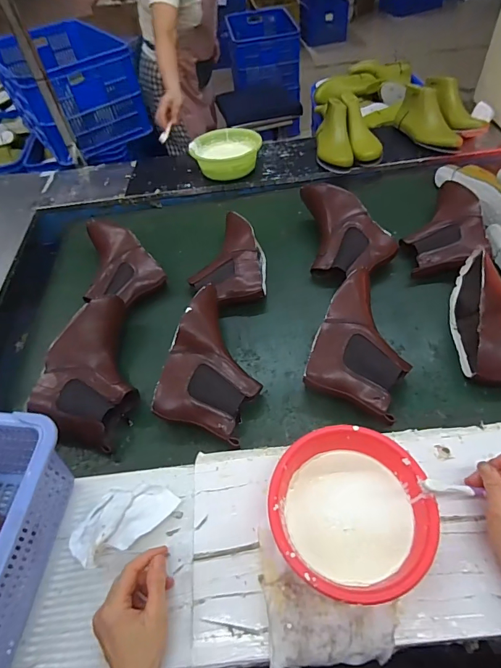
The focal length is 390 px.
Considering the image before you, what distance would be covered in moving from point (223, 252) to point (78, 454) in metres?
0.499

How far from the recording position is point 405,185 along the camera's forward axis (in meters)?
1.017

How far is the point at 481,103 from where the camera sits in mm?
1066

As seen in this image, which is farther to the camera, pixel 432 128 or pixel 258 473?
pixel 432 128

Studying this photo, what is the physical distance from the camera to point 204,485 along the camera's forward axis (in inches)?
21.69

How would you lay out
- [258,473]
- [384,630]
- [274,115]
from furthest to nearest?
[274,115]
[258,473]
[384,630]

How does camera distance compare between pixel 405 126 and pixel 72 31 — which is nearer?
pixel 405 126

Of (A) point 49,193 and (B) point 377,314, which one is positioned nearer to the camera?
(B) point 377,314

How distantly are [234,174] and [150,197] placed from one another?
239mm

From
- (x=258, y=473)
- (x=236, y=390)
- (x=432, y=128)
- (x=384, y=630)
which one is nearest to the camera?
(x=384, y=630)

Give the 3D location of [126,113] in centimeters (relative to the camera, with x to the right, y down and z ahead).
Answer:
(-48.1, -85.7, 151.3)

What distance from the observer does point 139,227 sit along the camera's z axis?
1.030 metres

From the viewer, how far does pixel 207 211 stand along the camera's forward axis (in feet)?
3.411

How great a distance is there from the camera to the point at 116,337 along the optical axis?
2.531ft

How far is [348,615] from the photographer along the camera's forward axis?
0.446 m

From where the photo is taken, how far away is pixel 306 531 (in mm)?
481

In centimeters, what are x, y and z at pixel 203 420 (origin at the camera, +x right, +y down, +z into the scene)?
(-7.4, 13.9, 61.9)

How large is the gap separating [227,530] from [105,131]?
1555 millimetres

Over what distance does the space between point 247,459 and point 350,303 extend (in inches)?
12.48

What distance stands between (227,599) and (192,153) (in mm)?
1008

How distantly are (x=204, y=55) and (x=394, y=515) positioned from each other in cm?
171.7

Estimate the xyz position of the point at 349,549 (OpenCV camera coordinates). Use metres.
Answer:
(0.121, 0.262, 0.468)

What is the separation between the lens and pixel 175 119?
1.163 metres
